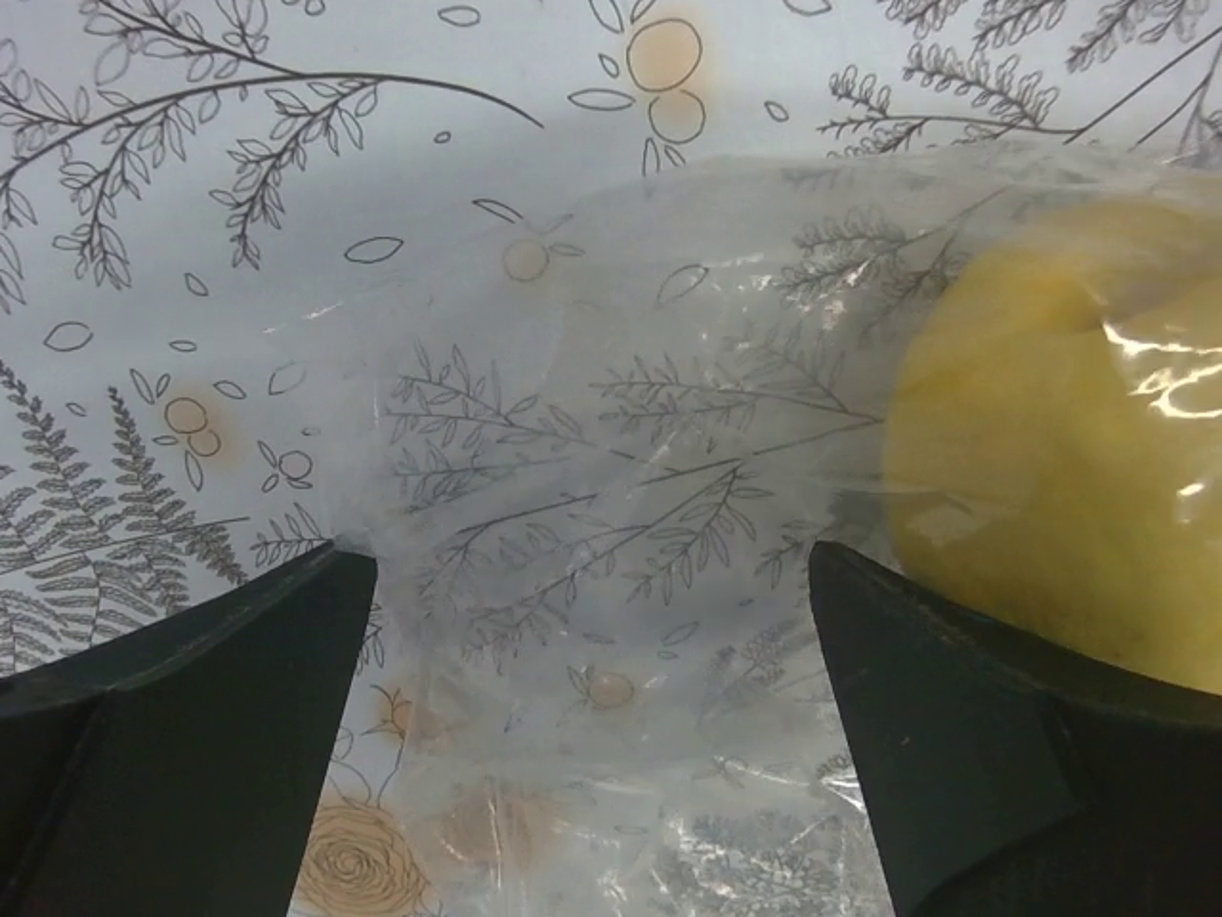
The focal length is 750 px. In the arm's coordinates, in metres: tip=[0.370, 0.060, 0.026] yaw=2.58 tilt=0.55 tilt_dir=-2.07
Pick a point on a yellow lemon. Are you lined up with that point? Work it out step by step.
Yellow lemon: at (1054, 447)
Spot straight below the gripper: (591, 534)
Error right in the picture ≈ 0.066 m
Error up in the picture ≈ 0.034 m
Picture right, in the arm's axes = (cos(yaw), sin(yaw)) = (cos(2.58), sin(2.58)) = (-0.846, 0.533)
Picture up, in the arm's axes = (-sin(yaw), cos(yaw)) = (-0.533, -0.846)
Move = error right × picture right + error up × picture up = 0.066 × (-0.846, 0.533) + 0.034 × (-0.533, -0.846) = (-0.074, 0.006) m
New position = tip + move = (0.370, 0.060) + (-0.074, 0.006) = (0.296, 0.066) m
Length of the move = √((-0.074)² + 0.006²) = 0.074 m
Lined up (within 0.02 m)? 0.074 ≥ 0.02, so no
